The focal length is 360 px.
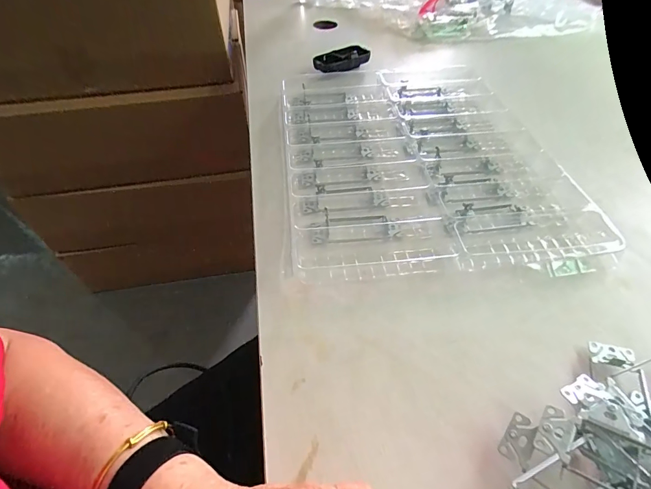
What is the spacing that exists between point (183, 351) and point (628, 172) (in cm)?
107.9

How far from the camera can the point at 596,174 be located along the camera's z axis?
0.509 m

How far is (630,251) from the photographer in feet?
1.248

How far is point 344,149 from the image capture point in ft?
1.646

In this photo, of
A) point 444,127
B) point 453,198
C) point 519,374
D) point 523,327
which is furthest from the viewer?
point 444,127

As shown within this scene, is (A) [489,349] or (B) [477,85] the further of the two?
(B) [477,85]

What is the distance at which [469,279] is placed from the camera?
14.73 inches

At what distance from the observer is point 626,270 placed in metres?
0.368

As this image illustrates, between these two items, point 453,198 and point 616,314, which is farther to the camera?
point 453,198

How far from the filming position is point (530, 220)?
0.418 m

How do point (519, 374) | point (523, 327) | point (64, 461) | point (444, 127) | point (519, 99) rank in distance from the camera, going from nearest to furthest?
point (64, 461) < point (519, 374) < point (523, 327) < point (444, 127) < point (519, 99)

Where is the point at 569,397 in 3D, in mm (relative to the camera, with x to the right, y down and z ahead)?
(176, 110, 261)

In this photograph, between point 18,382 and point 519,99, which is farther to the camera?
point 519,99

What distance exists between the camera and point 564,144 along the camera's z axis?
547 mm

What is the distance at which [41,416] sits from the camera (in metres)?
0.255

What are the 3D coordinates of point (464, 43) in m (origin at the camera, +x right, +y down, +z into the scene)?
(0.289, -0.417, 0.752)

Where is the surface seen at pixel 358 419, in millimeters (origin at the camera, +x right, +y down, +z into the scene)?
(26, 137, 284)

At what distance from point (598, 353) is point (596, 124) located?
405 mm

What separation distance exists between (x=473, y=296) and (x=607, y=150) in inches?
14.17

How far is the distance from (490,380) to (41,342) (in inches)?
14.97

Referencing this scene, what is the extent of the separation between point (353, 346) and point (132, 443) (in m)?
0.181

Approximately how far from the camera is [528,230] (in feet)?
1.356

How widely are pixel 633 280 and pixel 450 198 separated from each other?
19.7 centimetres
